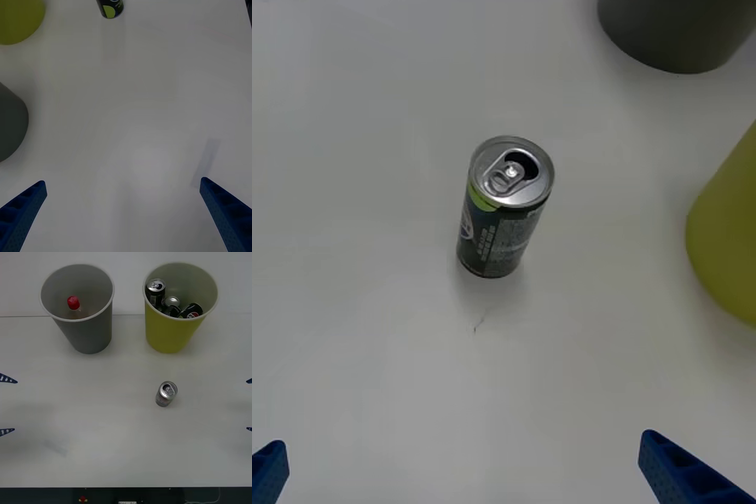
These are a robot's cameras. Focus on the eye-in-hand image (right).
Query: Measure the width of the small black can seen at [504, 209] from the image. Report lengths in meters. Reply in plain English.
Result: The estimated width of the small black can seen at [504, 209] is 0.047m.
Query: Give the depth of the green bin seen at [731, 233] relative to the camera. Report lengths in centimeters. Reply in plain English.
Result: The green bin seen at [731, 233] has a depth from the camera of 33.9cm.
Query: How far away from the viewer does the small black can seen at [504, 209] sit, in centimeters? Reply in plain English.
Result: Relative to the camera, the small black can seen at [504, 209] sits at a depth of 28.2cm.
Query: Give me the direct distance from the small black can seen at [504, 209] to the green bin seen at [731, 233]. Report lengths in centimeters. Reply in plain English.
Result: Between the small black can seen at [504, 209] and the green bin seen at [731, 233], the distance is 17.9cm.
